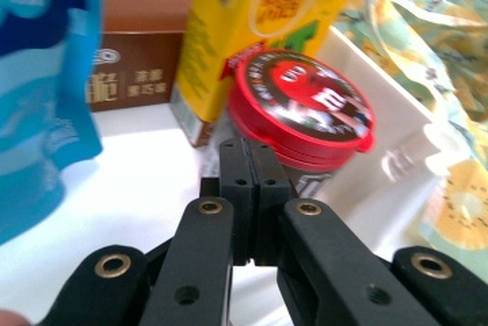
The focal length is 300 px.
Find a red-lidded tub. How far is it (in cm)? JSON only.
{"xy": [298, 107], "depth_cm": 10.6}
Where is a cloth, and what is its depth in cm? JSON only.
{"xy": [435, 41], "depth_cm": 30.2}
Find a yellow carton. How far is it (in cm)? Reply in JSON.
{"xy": [235, 27], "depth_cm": 13.0}
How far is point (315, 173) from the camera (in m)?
0.113
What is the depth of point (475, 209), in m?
0.151
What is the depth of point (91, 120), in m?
0.132
